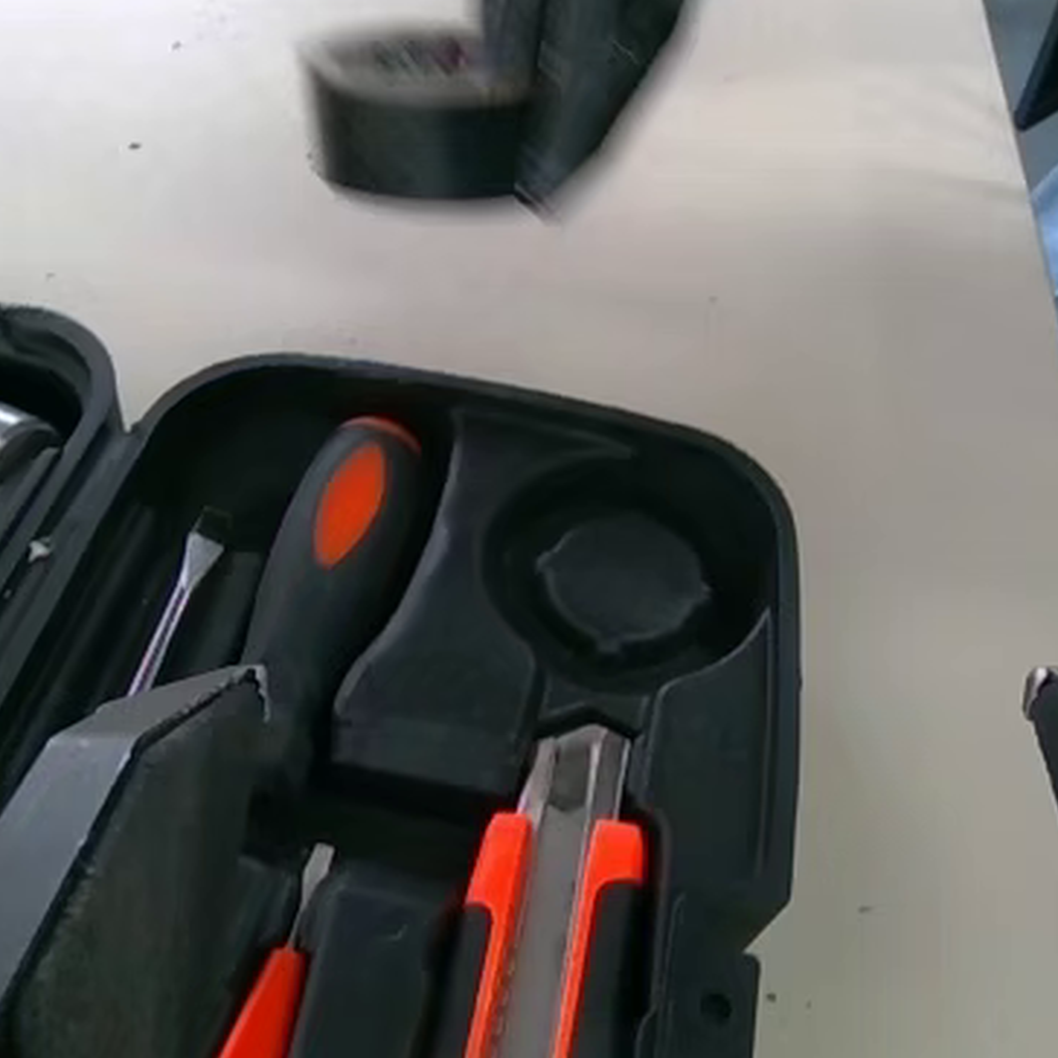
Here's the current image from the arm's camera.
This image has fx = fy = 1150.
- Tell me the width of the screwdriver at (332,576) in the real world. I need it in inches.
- Looks like 0.9 inches.
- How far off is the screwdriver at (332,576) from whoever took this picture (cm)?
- Approximately 21.7 centimetres.
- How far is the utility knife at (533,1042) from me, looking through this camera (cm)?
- The utility knife at (533,1042) sits about 17.4 centimetres away.
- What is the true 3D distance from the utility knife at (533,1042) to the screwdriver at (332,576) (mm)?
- Roughly 94 millimetres.
